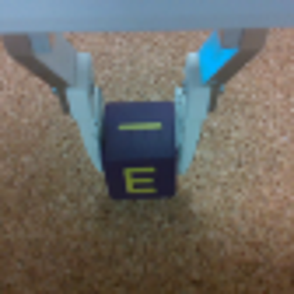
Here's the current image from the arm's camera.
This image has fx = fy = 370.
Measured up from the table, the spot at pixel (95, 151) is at 49 millimeters.
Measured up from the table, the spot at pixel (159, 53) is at 0 millimeters.
